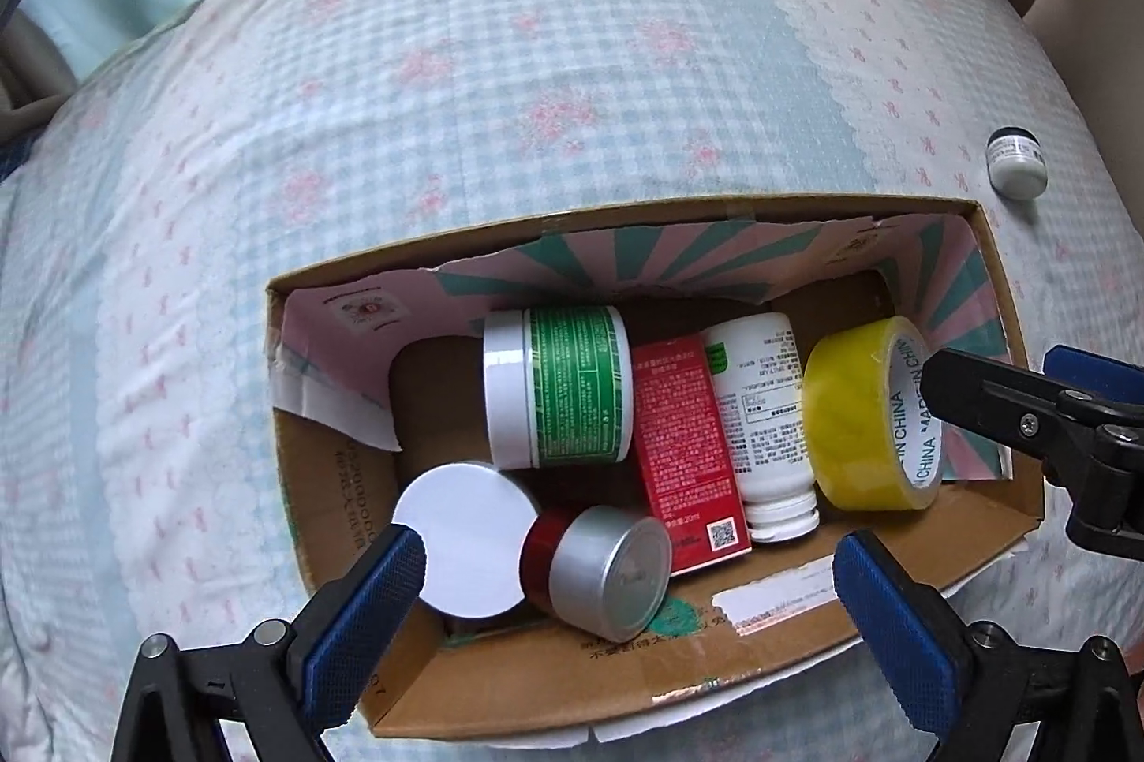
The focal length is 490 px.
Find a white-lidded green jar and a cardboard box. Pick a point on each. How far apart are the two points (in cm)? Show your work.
White-lidded green jar: at (554, 367), depth ≈ 17.9 cm
Cardboard box: at (536, 677), depth ≈ 16.5 cm
Gap across the image ≈ 12.1 cm
Depth gap = 17.9 - 16.5 = 1.4 cm
Distance = √(gap across the image² + depth gap²) = √(12.1² + 1.4²) = 12.2 cm
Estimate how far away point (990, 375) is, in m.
0.098
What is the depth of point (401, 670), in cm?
16.1
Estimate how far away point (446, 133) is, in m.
0.251
